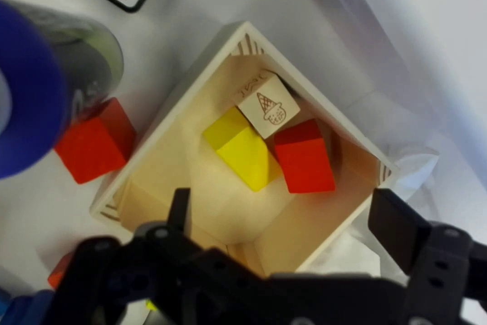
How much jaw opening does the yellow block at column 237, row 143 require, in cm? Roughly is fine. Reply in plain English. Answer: Probably around 3 centimeters.
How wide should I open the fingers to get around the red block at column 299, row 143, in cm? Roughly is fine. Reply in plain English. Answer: It's about 3 centimeters across.
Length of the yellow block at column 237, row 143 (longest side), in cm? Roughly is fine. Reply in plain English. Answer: I'd put the yellow block at column 237, row 143 at 6 centimeters.
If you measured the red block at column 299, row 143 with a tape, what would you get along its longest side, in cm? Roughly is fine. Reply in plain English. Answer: I make the red block at column 299, row 143 about 5 centimeters.
